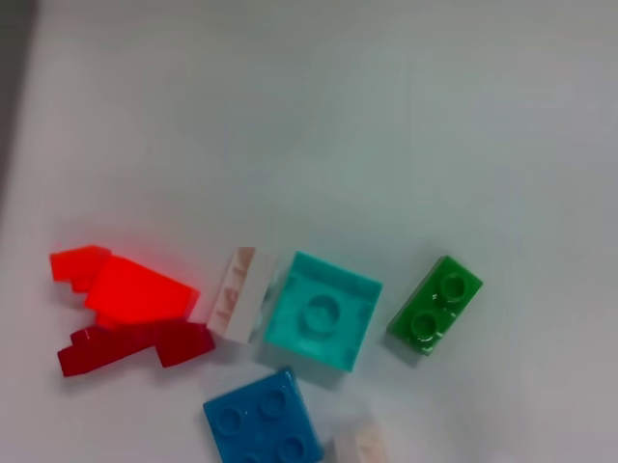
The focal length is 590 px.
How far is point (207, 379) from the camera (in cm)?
20.7
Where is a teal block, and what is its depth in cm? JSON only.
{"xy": [322, 310], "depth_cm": 19.9}
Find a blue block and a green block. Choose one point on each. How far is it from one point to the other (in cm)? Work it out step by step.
Blue block: pixel (263, 425), depth ≈ 19.4 cm
Green block: pixel (435, 304), depth ≈ 19.8 cm
Offset in the image plane ≈ 7.0 cm
Depth offset = 19.8 − 19.4 = 0.4 cm
Distance = √(offset in the image plane² + depth offset²) = √(7.0² + 0.4²) = 7.0 cm
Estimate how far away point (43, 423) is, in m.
0.207
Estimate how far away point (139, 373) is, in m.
0.208
